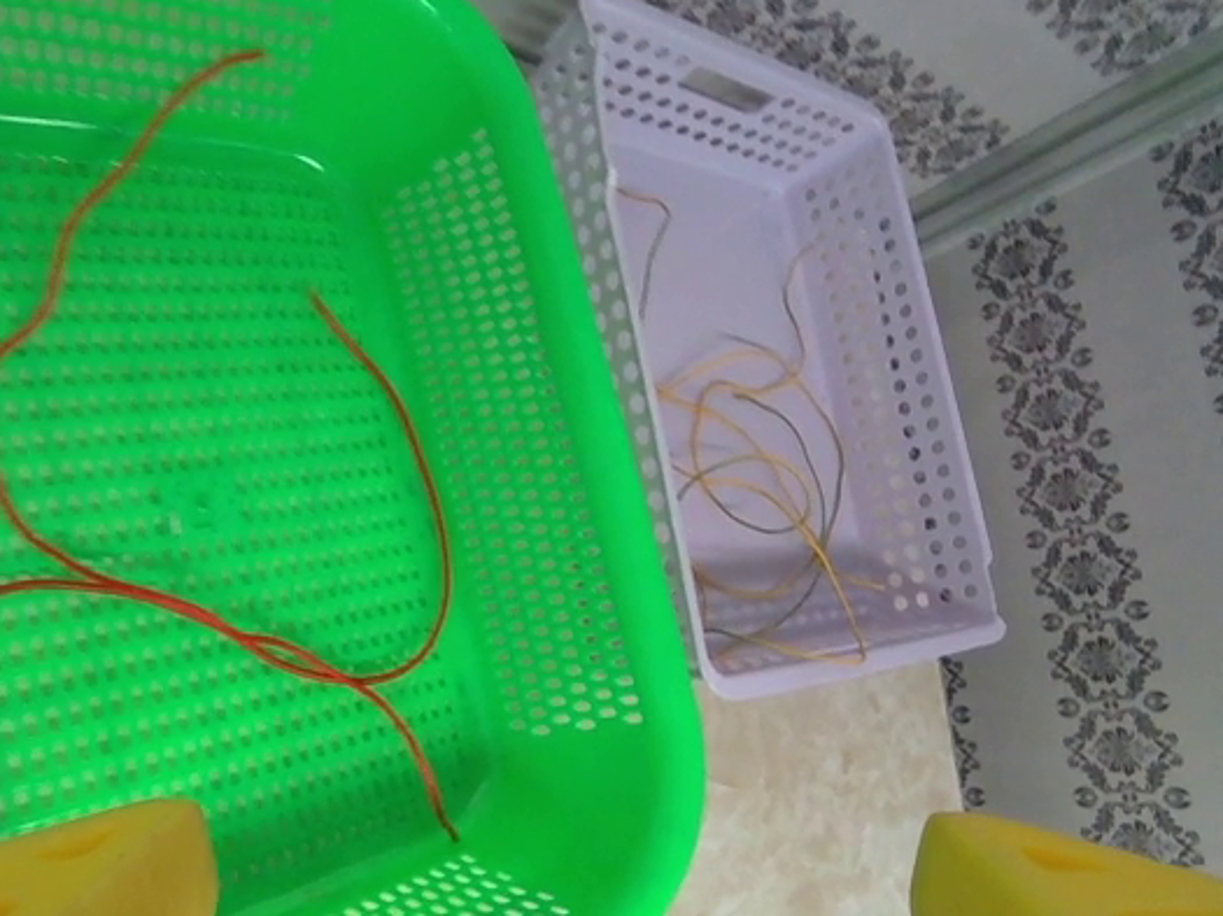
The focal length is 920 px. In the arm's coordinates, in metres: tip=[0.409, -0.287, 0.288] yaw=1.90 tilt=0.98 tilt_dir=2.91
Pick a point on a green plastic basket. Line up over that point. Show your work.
Green plastic basket: pixel (187, 430)
Spot straight below the gripper: (44, 830)
Offset right in the picture: about 0.024 m
Offset up in the picture: about 0.145 m
Picture right, in the arm's axes = (cos(yaw), sin(yaw)) = (cos(1.90), sin(1.90)) = (-0.323, 0.946)
Picture up, in the arm's axes = (-sin(yaw), cos(yaw)) = (-0.946, -0.323)
Move = offset right * picture right + offset up * picture up = 0.024 * (-0.323, 0.946) + 0.145 * (-0.946, -0.323) = (-0.145, -0.024) m
Goal = tip + move = (0.409, -0.287) + (-0.145, -0.024) = (0.264, -0.311) m
Length of the move = sqrt((-0.145)^2 + (-0.024)^2) = 0.147 m
Already lined up (within 0.02 m)? 0.147 >= 0.02, so no
